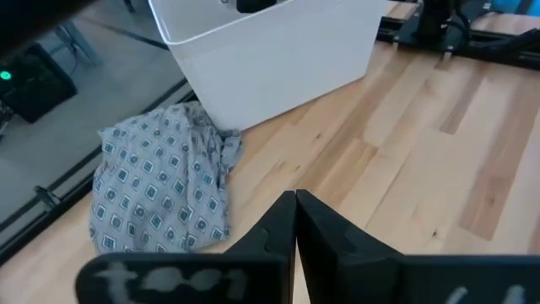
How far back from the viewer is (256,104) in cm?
49.2

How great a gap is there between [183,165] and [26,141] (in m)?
2.474

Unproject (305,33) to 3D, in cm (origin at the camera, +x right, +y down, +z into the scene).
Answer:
(5.0, -18.5, 41.5)

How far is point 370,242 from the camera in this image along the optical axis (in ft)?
0.211

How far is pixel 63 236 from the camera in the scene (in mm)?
462

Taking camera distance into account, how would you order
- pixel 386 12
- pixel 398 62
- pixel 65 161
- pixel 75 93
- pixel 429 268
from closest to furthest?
pixel 429 268, pixel 398 62, pixel 386 12, pixel 65 161, pixel 75 93

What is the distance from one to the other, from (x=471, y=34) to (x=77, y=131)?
244.7cm

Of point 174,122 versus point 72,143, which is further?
point 72,143

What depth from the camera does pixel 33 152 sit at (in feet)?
6.618

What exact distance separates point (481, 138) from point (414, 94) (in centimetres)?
13.9

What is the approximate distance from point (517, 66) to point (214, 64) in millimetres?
561

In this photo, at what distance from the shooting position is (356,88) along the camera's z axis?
21.97 inches

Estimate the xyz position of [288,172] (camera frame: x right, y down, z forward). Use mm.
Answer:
(27, 30, 461)

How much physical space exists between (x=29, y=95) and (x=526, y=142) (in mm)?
3007

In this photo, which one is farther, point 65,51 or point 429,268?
point 65,51

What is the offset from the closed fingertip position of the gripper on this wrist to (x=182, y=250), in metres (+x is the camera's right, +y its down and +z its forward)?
(-0.136, 0.115, 0.273)

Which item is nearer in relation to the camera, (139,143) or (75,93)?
(139,143)

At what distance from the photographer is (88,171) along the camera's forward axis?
1.773 metres

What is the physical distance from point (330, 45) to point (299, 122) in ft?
0.485

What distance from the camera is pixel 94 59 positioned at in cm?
271.2

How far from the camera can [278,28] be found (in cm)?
38.7

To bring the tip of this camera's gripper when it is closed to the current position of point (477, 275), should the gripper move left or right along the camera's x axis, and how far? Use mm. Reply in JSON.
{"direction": "right", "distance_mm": 17}

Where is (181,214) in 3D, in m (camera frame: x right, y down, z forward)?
(-0.129, 0.086, 0.389)

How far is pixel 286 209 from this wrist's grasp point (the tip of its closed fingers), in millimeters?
25

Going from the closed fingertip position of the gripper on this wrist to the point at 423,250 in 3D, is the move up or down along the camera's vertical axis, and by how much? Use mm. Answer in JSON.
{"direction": "down", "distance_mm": 104}

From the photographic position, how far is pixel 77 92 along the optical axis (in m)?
2.447

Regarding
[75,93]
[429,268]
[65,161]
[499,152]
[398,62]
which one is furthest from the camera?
[75,93]
